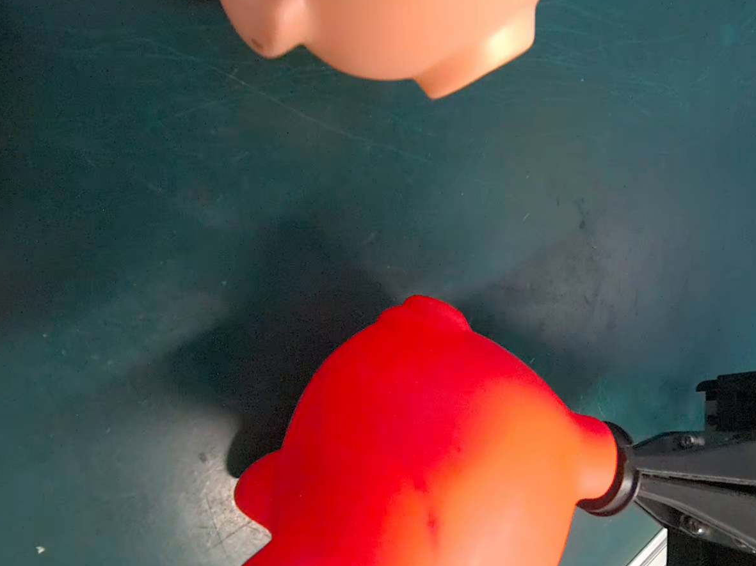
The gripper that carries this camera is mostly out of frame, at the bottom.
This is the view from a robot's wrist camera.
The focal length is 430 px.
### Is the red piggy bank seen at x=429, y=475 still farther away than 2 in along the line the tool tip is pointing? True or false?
False

